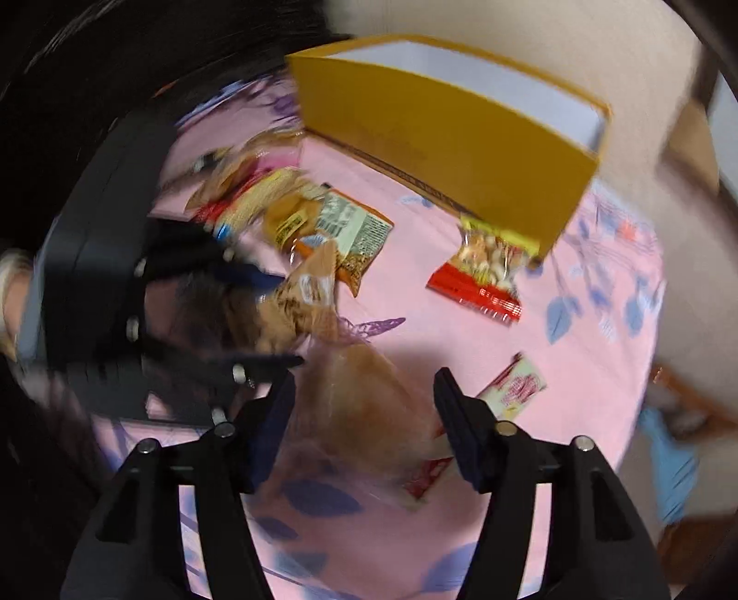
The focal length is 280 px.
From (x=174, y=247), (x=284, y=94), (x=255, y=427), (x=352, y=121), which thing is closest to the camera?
(x=255, y=427)

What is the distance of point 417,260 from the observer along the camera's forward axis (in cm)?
22.0

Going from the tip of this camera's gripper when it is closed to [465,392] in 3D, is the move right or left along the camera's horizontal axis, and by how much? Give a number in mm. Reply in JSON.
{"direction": "right", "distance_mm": 63}

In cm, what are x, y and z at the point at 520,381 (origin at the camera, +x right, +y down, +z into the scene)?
(9.9, 5.2, 15.9)

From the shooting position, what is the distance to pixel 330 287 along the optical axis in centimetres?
17.0

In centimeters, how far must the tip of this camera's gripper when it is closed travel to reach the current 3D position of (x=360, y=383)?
3.8

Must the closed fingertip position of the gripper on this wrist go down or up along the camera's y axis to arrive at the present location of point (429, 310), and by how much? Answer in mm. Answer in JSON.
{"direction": "up", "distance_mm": 30}

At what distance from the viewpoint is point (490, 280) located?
0.186 m

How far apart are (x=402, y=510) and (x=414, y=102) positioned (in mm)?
282

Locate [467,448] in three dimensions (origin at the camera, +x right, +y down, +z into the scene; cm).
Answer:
(3.2, 4.6, 7.7)

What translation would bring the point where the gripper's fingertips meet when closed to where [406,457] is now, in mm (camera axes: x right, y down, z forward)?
(23, 56, 20)

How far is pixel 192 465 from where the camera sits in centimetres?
6.2

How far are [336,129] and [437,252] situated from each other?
0.181 meters

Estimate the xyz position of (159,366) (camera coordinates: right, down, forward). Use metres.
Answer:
(-0.097, 0.030, 0.104)

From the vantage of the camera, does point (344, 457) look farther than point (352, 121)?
No

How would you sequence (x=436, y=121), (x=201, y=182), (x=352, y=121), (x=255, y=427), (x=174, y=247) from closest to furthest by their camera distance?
(x=255, y=427) < (x=174, y=247) < (x=436, y=121) < (x=352, y=121) < (x=201, y=182)

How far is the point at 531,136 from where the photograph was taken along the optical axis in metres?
0.132

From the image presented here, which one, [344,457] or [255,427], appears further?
[344,457]

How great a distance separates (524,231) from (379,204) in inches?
5.15

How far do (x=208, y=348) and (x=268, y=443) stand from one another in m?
0.139

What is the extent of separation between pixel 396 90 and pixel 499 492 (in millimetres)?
248

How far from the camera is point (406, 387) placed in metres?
0.172

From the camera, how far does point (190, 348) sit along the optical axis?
0.617 feet

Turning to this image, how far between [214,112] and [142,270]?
0.485m

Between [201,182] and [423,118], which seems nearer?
[423,118]

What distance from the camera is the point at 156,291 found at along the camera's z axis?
215 mm

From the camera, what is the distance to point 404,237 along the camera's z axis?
0.231 meters
